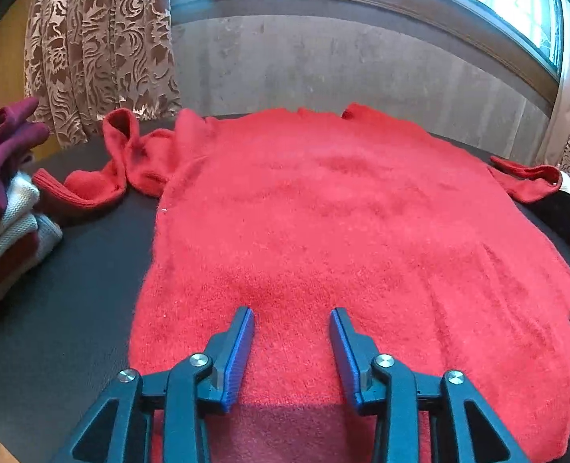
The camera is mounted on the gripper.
(1) Distance of the red fuzzy sweater at 336,217 from the lens, in cm?
Solution: 17.0
(2) Measure the red fuzzy sweater at 336,217 to the spot at 475,193, straight line. Report lengths in cm.
Solution: 19.4
(3) Give me the depth of the spot at 130,318. Report lengths in cm.
Solution: 11.9
(4) distance from camera to the spot at 499,277, in cm?
Solution: 12.7
(5) The spot at 279,344 and the spot at 137,139: which is further from the camera?
Solution: spot at 137,139
(6) How far back from the lens is the spot at 274,264, in cm?
Solution: 13.7
